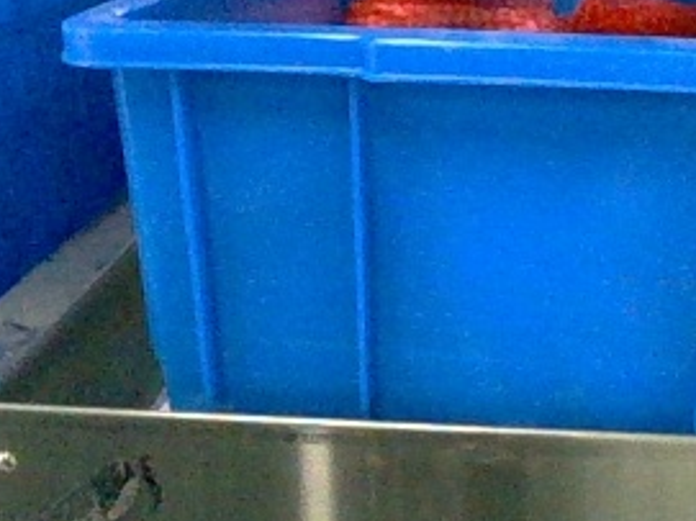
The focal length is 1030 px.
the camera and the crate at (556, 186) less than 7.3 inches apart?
No.
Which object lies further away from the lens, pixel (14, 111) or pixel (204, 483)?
Pixel (14, 111), by depth.
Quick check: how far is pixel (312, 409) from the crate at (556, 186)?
roughly 5.7 inches
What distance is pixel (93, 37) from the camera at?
Roughly 15.0 inches.
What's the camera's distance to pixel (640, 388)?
It's about 15.9 inches away.
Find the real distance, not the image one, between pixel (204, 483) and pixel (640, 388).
Best guess: 7.1 inches.
